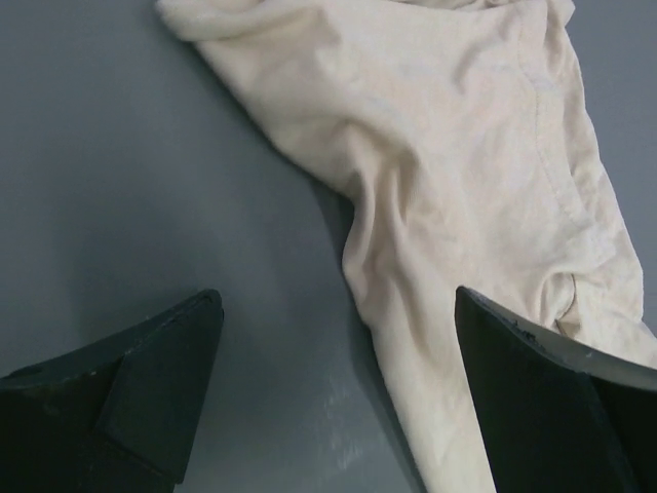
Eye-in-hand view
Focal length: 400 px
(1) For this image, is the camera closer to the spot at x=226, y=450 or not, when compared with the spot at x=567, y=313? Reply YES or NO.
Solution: YES.
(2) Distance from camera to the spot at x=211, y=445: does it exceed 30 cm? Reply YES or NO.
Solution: NO.
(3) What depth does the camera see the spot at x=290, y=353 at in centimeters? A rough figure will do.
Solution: 16 cm.
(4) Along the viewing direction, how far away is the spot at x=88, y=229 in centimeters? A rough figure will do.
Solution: 14 cm.
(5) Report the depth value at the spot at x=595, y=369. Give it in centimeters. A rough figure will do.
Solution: 7 cm.
